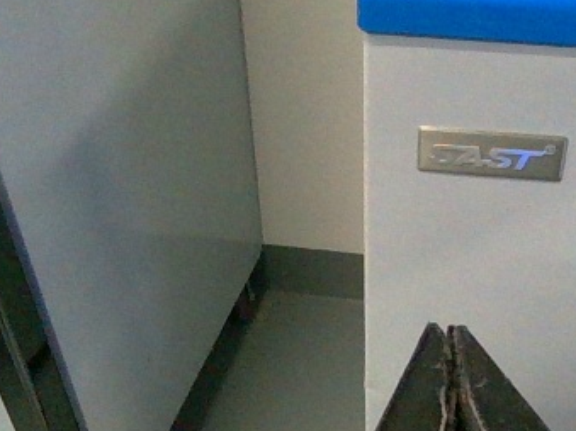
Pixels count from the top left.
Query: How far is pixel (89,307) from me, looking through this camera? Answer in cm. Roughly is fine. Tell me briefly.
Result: Looking through the camera, pixel (89,307) is about 72 centimeters away.
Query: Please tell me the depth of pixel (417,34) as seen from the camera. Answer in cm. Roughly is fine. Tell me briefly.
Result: The camera's distance to pixel (417,34) comes out to 31 centimeters.
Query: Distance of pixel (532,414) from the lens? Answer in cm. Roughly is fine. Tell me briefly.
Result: The distance between the lens and pixel (532,414) is 8 centimeters.
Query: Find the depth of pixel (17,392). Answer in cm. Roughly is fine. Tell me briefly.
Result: In camera coordinates, pixel (17,392) has a depth of 66 centimeters.
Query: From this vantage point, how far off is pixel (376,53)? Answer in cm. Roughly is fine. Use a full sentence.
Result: Seen from the camera, pixel (376,53) lies at a depth of 32 centimeters.
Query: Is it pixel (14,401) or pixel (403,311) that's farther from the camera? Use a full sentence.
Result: Depth comparison of pixel (14,401) and pixel (403,311): the farther is pixel (14,401).
